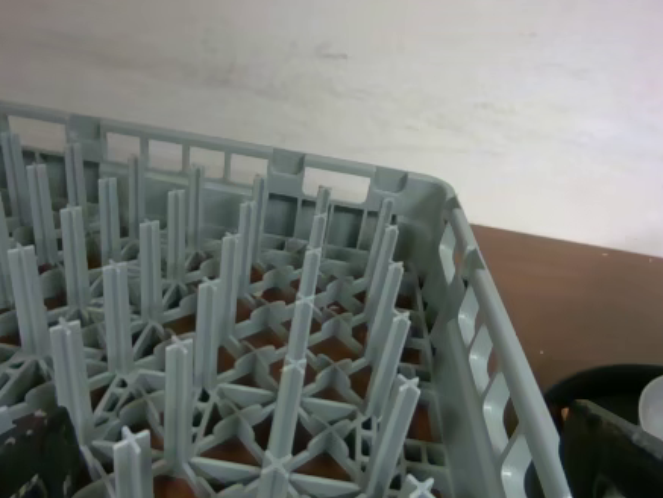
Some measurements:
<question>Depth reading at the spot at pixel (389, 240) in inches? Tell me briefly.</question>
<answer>The depth is 16.4 inches.</answer>
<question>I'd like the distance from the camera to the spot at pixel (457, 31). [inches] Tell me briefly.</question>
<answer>Approximately 21.0 inches.</answer>
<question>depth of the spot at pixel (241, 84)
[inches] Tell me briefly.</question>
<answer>The spot at pixel (241, 84) sits about 22.4 inches away.</answer>
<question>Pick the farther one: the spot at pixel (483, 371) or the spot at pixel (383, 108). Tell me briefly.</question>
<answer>The spot at pixel (383, 108), it's more distant.</answer>
